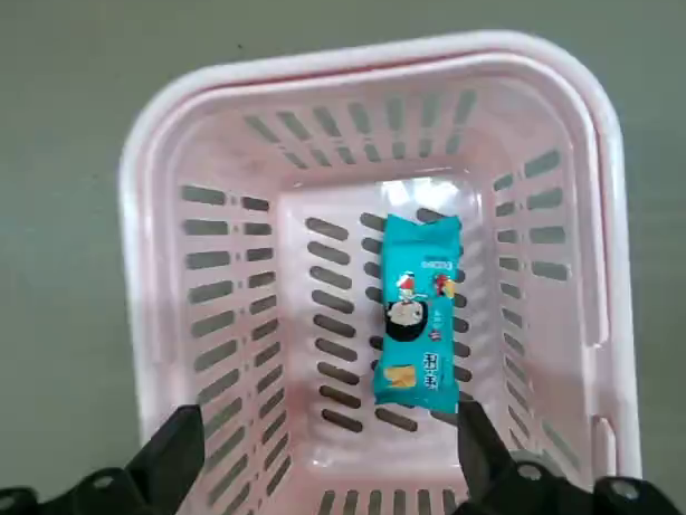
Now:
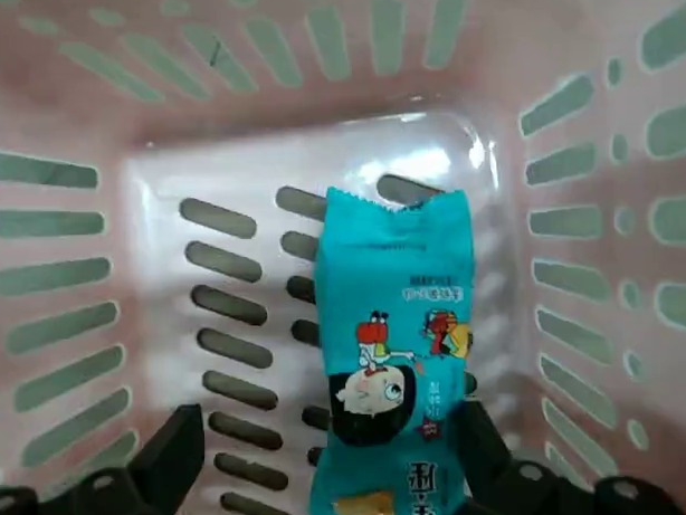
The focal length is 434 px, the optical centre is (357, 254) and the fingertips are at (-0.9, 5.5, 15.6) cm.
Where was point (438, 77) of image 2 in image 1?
[452, 160]
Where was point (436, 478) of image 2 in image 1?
[438, 363]
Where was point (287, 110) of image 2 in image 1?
[370, 173]
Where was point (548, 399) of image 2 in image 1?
[504, 329]
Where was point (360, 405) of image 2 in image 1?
[398, 319]
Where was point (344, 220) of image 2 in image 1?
[399, 232]
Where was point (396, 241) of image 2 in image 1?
[419, 240]
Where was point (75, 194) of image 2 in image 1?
[258, 214]
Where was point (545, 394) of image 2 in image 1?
[504, 327]
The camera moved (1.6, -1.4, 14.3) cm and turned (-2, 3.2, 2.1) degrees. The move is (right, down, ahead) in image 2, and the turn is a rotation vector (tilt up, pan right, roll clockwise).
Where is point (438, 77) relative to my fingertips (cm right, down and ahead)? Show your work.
Same point in image 1: (452, 160)
Lens distortion: small
With the camera's turn undone = (452, 160) rotated by (2, -3.2, -2.1) degrees = (424, 142)
Parallax in y = 142 − 77 = 65 px
Pixels from centre = 142 − 254 = -112 px
Depth = (focal length × move down − pixels from centre × move ahead) / parallax = (434 × (-1.4) − (-112) × 14.3) / 65 = (-607.6 − (-1601.6)) / 65 = 994 / 65 = 15.3 cm
Right of the camera = (x − centre x) × depth / focal length = (438 − 357) × 15.3 / 434 = 2.9 cm
Down from the camera = (y − centre y) × depth / focal length = (77 − 254) × 15.3 / 434 = -6.2 cm
Offset = (right, down, depth) − fingertips = (2.9, -6.2, 15.3) − (-0.9, 5.5, 15.6) = (3.8, -11.7, -0.3) cm
Would the fingertips close on that exact spot? no
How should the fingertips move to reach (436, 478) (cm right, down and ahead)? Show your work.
Same point in image 1: (438, 363)
Lens distortion: small
With the camera's turn undone = (438, 363) rotated by (2, -3.2, -2.1) degrees = (416, 344)
Parallax in y = 344 − 478 = -134 px
Pixels from centre = 344 − 254 = 90 px
Depth = (focal length × move down − pixels from centre × move ahead) / parallax = (434 × (-1.4) − 90 × 14.3) / (-134) = (-607.6 − 1287) / (-134) = -1894.6 / (-134) = 14.1 cm
Right of the camera = (x − centre x) × depth / focal length = (436 − 357) × 14.1 / 434 = 2.6 cm
Down from the camera = (y − centre y) × depth / focal length = (478 − 254) × 14.1 / 434 = 7.3 cm
Offset = (right, down, depth) − fingertips = (2.6, 7.3, 14.1) − (-0.9, 5.5, 15.6) = (3.5, 1.8, -1.5) cm
Would the fingertips close on that exact spot? no
